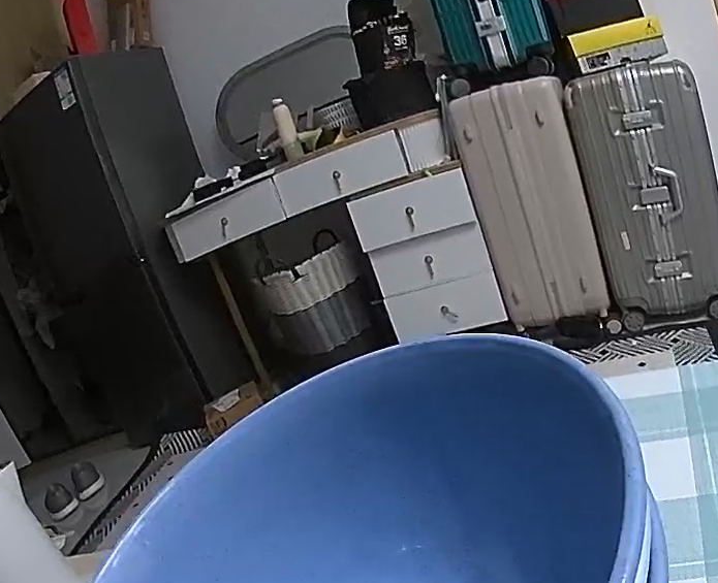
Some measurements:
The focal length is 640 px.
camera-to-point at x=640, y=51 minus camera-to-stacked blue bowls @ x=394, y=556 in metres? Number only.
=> 1.61
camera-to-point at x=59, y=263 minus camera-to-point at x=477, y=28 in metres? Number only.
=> 0.74
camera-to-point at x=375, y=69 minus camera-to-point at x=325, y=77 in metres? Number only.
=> -0.44
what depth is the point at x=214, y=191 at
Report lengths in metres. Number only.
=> 2.42
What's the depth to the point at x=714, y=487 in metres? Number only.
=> 0.40
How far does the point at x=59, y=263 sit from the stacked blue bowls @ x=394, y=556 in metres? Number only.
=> 2.78
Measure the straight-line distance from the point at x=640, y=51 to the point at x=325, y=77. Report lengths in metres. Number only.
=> 1.19
